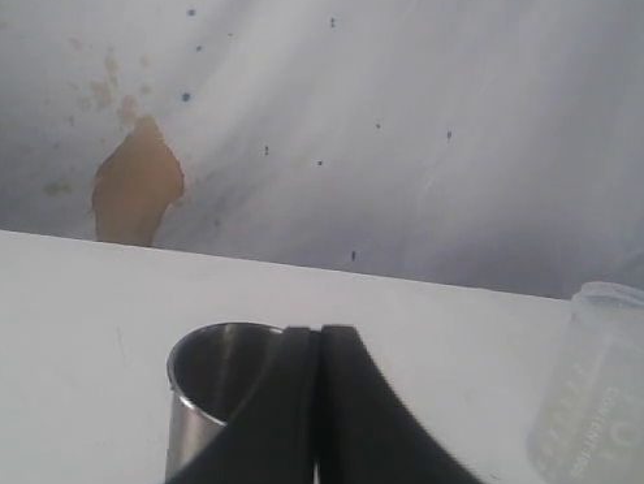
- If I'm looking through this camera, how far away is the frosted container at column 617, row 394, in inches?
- 17.6 in
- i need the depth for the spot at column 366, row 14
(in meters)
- 0.746 m
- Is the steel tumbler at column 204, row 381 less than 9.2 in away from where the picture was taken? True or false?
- False
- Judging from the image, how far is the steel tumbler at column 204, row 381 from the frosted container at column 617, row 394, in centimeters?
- 28.0 cm
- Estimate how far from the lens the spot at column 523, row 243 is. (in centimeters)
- 89.6 cm
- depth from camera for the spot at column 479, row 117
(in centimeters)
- 81.4 cm
